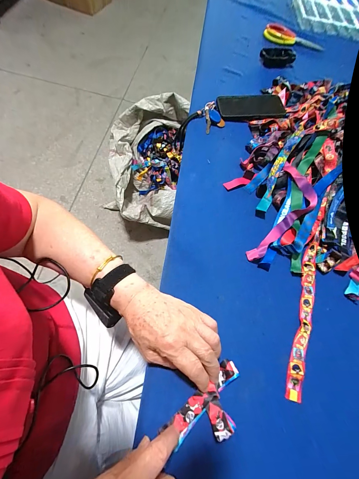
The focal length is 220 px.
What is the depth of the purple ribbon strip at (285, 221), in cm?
41.7
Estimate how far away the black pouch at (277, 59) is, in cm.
67.2
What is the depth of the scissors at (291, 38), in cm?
77.0
